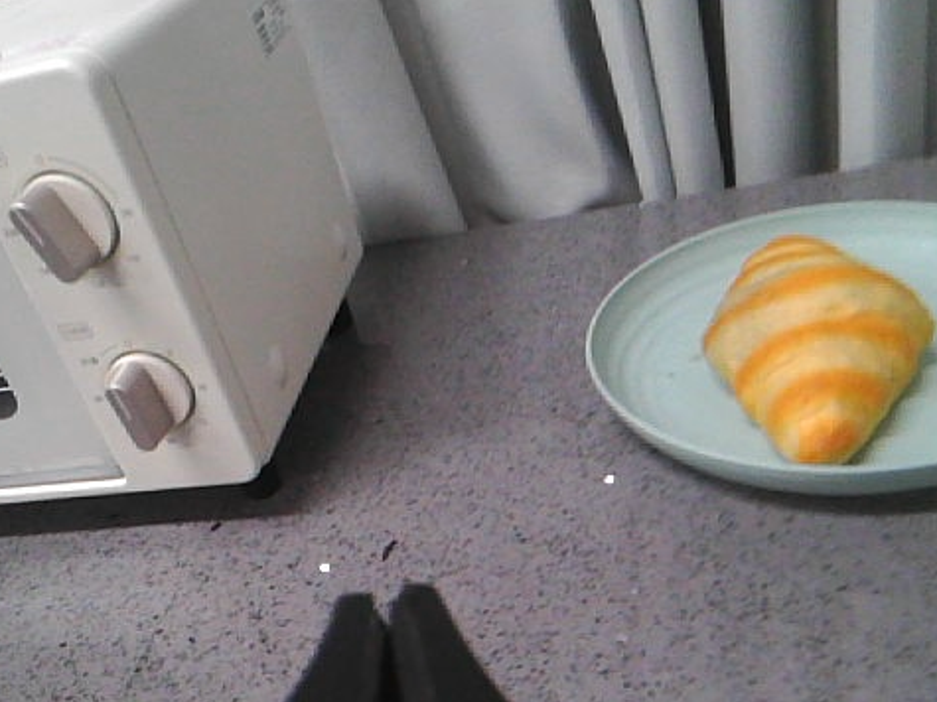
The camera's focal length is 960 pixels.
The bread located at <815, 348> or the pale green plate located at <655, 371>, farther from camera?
My answer is the pale green plate.
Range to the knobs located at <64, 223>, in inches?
Its depth is about 13.5 inches.
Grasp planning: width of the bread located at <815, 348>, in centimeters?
8.3 centimeters
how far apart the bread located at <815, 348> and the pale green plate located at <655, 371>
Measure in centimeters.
Approximately 8.8 centimeters.
